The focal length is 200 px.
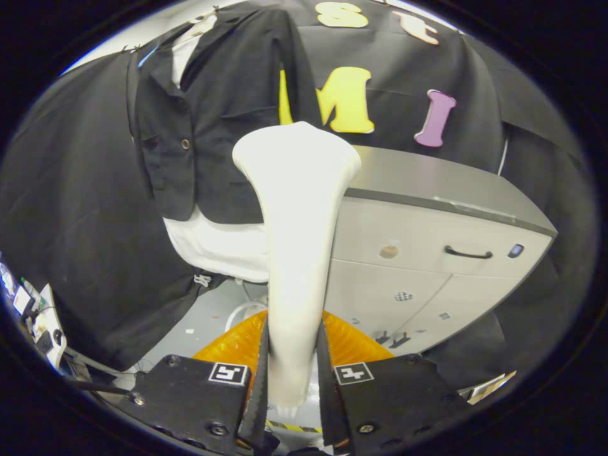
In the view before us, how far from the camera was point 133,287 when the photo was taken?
402 millimetres

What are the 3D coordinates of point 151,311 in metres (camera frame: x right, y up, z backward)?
(-0.465, -0.293, -0.436)

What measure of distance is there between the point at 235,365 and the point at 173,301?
618 millimetres

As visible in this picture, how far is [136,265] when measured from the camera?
0.41m

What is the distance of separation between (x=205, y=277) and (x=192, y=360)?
615 millimetres

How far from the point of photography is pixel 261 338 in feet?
0.31

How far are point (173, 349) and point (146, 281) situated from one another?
0.24 metres

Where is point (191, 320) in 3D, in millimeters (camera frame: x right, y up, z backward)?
(-326, -309, -470)

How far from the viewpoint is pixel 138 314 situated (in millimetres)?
398

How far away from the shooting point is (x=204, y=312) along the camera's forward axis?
50.0 cm

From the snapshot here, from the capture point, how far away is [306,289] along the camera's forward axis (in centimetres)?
10.7

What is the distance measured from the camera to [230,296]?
56.0cm

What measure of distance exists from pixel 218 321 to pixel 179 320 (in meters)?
0.14

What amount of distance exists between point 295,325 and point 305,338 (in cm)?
1.1

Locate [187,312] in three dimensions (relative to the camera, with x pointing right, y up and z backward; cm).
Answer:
(-35.1, -29.4, -49.4)

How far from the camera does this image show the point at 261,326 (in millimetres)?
110

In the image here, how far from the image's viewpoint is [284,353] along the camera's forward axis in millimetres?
93

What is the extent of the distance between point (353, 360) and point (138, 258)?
1.951 ft
